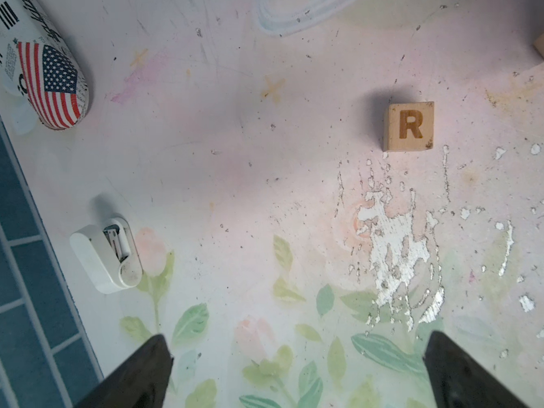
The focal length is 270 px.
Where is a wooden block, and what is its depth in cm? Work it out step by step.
Position in the image: (409, 119)
Endpoints: (384, 126), (433, 126)
Span in the image = 433 − 384 = 49 px
Real span ≈ 3.2 cm
Depth = focal length × real span / span in the image = 270 × 3.2 / 49 = 17.6 cm
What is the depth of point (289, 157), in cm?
23.6
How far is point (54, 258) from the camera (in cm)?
34.3
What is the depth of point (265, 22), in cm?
23.1
